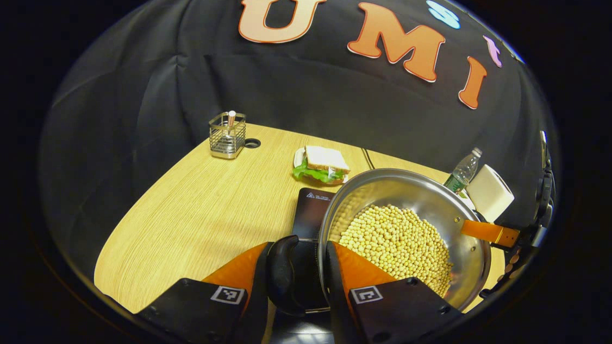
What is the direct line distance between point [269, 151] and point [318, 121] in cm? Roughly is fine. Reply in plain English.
The segment joining point [269, 151] and point [318, 121] has a length of 27 centimeters.
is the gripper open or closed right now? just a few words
closed around something black
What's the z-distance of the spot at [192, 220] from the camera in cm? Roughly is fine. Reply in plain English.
The spot at [192, 220] is at a depth of 24 centimeters.
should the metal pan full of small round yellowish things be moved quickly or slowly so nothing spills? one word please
slowly
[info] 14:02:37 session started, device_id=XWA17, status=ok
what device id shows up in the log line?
the device id in the log line is XWA17.
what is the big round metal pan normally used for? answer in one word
cooking
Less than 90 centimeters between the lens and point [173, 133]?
Yep
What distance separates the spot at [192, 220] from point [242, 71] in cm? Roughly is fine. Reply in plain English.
The distance separating the spot at [192, 220] and point [242, 71] is roughly 60 centimeters.
